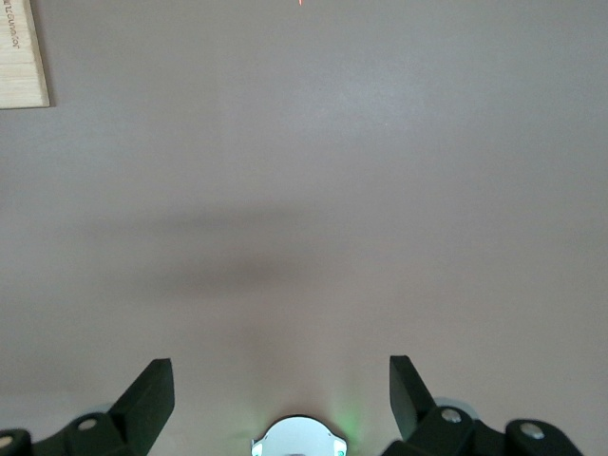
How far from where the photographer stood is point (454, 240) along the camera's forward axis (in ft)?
2.07

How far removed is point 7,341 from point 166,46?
61.5cm

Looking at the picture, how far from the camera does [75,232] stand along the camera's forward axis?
24.93 inches

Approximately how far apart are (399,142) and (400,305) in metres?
0.29

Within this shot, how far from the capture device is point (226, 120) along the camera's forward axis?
58.8 centimetres

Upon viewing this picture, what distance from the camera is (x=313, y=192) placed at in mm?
614

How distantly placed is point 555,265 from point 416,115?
363 millimetres

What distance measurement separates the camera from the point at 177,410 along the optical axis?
71.7 cm

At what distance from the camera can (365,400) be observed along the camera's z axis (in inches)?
27.88

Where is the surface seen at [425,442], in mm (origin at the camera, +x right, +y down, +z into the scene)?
(30, 54, 93)

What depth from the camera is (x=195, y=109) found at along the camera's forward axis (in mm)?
585

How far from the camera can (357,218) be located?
62.4 centimetres

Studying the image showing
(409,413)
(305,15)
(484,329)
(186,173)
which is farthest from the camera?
(484,329)

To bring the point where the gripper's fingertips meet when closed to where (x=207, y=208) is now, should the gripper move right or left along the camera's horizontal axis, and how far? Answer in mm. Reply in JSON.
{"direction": "left", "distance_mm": 156}

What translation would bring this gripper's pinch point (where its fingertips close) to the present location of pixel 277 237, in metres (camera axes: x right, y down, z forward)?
(-0.038, -0.047, 0.469)

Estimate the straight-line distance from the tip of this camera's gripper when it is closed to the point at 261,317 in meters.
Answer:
0.52

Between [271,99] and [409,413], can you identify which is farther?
[271,99]

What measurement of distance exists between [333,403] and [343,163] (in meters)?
0.46

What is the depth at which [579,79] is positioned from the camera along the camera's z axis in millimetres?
568

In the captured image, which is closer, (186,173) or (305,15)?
(305,15)

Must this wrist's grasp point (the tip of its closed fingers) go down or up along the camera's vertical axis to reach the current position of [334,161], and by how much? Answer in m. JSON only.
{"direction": "up", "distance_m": 0.172}

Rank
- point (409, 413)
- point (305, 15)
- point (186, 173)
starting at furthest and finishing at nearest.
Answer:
point (186, 173), point (305, 15), point (409, 413)

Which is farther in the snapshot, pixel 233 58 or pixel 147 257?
pixel 147 257

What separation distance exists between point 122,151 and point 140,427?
0.57 m

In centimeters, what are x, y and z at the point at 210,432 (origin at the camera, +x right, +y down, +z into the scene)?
(-19.2, 40.7, 72.9)

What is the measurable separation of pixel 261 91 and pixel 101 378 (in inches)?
24.15

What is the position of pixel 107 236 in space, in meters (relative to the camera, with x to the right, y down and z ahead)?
(-0.345, 0.011, 0.635)
